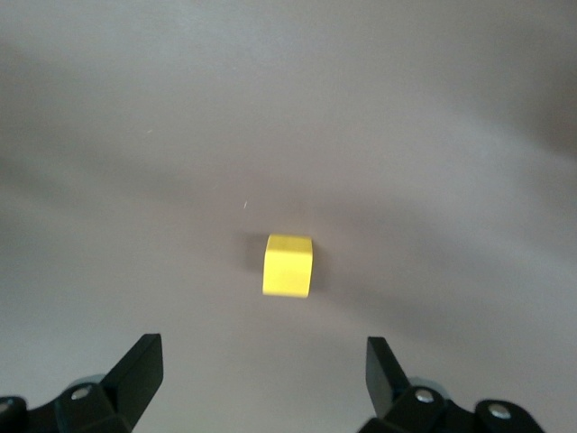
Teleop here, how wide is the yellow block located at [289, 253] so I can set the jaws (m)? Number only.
0.050
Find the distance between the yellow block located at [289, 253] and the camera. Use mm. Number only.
362
